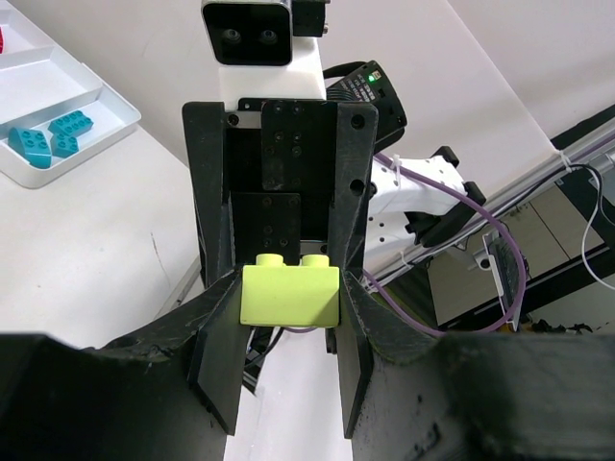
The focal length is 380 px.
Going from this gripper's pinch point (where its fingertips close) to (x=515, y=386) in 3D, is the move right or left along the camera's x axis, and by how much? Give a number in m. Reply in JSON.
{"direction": "right", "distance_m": 0.023}

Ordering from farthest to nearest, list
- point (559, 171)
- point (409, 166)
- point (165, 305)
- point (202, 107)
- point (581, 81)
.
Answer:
point (559, 171) > point (581, 81) > point (165, 305) > point (409, 166) > point (202, 107)

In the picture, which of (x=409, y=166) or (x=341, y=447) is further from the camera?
(x=341, y=447)

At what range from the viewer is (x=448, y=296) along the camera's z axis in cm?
362.5

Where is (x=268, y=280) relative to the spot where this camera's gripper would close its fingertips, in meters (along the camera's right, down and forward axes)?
(-0.007, -0.001, -0.025)

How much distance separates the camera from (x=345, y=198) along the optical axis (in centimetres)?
18.9

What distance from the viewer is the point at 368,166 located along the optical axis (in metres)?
0.191

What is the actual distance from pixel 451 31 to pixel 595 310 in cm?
350.9

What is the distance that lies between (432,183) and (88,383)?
17.06 inches

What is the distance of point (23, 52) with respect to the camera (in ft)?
2.024

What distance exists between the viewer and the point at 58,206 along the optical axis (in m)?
0.526

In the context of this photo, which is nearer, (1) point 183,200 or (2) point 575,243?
(1) point 183,200

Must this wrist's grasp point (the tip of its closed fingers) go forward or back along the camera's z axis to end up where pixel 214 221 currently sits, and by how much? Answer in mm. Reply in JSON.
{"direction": "forward", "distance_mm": 34}

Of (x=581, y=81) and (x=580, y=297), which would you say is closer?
(x=581, y=81)

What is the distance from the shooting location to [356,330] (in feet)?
0.278

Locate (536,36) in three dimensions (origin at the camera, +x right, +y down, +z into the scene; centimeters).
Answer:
(37.0, -31.9, 60.3)

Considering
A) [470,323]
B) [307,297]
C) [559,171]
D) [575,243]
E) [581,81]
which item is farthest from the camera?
[470,323]

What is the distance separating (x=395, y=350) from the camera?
7.1 centimetres

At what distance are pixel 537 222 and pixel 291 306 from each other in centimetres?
385.8

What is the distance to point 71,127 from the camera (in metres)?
0.596

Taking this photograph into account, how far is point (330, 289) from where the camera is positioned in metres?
0.124

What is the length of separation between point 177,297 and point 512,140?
0.649 meters

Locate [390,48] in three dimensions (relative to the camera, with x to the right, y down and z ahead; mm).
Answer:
(142, -318, 641)

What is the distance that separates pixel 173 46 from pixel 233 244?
644mm

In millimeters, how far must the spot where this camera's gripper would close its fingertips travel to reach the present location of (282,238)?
74

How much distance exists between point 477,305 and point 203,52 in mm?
3272

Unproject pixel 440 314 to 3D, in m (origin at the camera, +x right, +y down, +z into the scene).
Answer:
(1.261, 0.764, 3.565)
